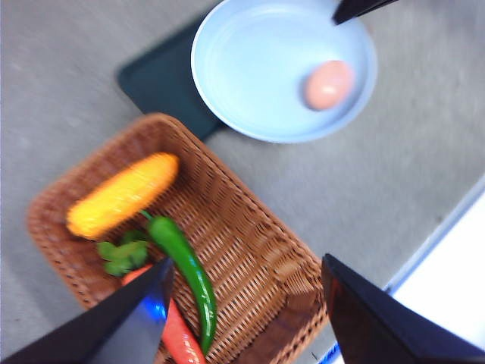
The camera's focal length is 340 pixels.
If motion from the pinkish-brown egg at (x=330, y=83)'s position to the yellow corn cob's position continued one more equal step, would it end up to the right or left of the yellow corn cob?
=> Left.
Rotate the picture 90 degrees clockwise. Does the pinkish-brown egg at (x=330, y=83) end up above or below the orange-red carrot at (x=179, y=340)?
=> Below.
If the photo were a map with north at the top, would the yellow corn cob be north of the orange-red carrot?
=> Yes.
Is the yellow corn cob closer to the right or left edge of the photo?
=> Left.
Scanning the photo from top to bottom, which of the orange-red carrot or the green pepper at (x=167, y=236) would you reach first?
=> The green pepper.
